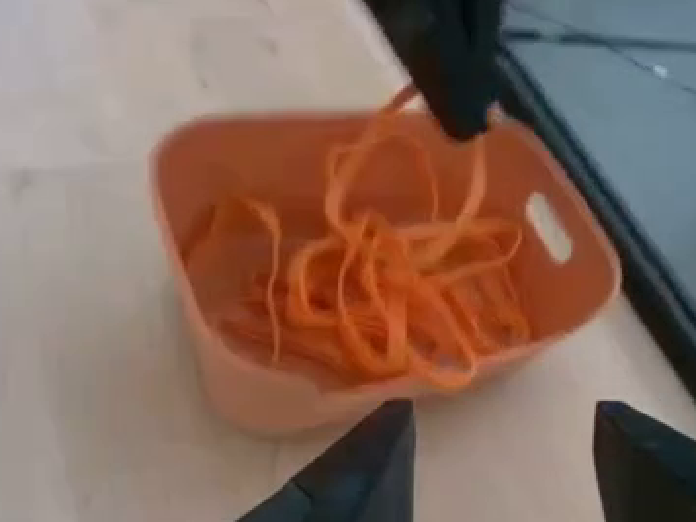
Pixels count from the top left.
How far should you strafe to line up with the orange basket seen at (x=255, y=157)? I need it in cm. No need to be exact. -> 8 cm left
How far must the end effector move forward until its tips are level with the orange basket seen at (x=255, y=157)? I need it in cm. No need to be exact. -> ~13 cm
